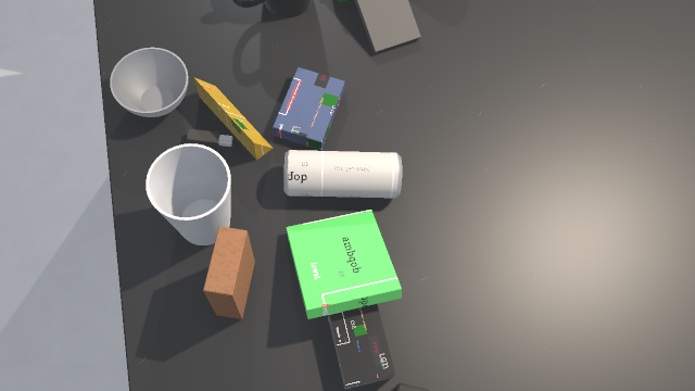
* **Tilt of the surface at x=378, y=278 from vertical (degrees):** 67
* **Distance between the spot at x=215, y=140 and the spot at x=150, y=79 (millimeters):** 121
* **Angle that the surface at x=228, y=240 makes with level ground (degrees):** 0
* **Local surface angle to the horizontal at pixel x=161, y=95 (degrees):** 0
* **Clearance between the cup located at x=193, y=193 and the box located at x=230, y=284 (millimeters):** 13
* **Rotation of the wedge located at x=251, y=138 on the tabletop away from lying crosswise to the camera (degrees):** 48
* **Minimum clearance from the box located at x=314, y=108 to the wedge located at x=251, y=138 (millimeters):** 11
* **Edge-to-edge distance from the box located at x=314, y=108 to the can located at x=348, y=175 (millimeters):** 17
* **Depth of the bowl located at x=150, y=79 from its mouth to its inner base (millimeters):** 45
